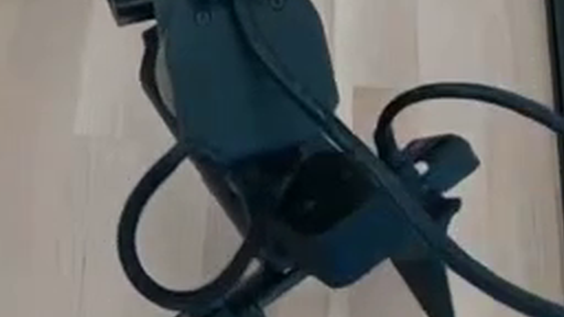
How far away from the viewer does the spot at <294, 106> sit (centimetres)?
Somewhere near 26.4 cm.

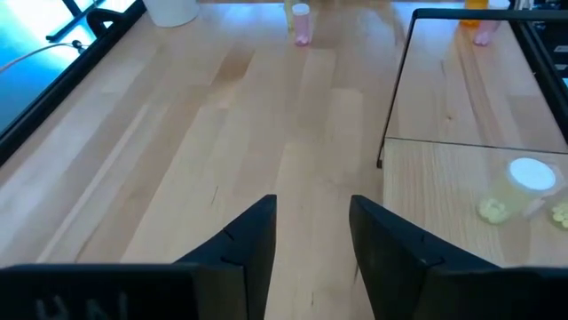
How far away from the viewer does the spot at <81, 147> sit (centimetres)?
Somewhere near 40.1 cm.

